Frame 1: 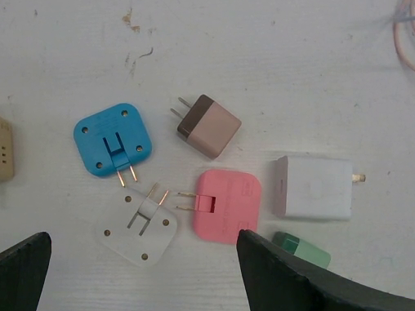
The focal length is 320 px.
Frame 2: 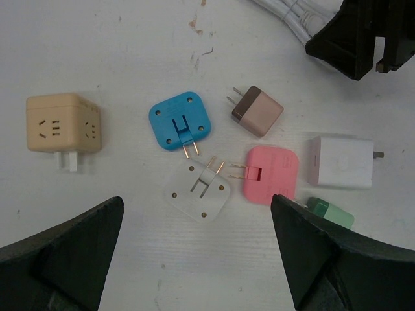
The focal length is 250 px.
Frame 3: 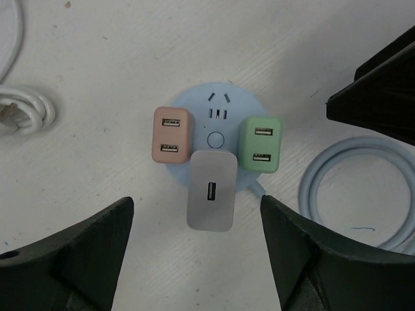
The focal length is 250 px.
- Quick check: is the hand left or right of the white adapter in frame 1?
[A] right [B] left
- B
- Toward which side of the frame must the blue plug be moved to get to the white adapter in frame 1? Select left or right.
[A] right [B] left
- A
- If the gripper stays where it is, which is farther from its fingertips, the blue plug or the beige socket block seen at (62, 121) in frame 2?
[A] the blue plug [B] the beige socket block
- B
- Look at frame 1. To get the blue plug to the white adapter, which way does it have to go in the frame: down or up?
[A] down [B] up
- A
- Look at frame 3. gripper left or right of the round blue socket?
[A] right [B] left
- B
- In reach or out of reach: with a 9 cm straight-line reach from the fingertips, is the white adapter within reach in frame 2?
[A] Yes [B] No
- B
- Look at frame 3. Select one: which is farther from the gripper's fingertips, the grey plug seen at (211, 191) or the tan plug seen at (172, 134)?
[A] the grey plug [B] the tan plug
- B
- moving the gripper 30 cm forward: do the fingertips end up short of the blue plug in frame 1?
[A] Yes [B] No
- B
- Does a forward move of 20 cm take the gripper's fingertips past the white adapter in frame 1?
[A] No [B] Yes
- B
